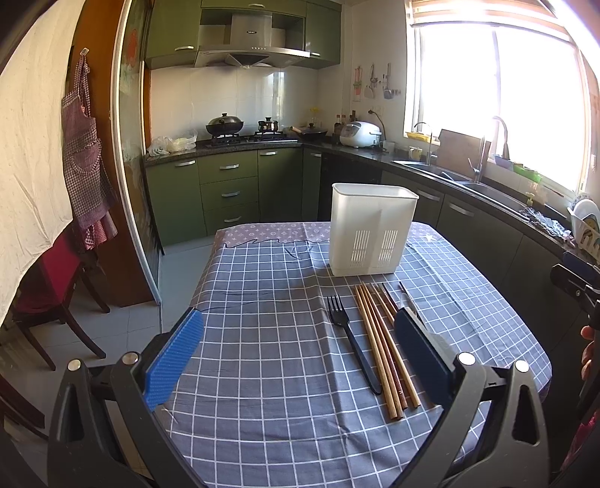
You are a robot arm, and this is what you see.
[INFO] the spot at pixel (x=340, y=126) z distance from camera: 185.9 cm
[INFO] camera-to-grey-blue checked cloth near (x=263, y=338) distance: 29.4 cm
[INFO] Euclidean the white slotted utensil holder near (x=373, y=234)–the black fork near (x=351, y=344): 18.2 cm
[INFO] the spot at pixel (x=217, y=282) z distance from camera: 39.0 cm
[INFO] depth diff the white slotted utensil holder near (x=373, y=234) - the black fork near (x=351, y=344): 8.6 cm
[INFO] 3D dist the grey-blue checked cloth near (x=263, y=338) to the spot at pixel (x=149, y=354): 24.2 cm
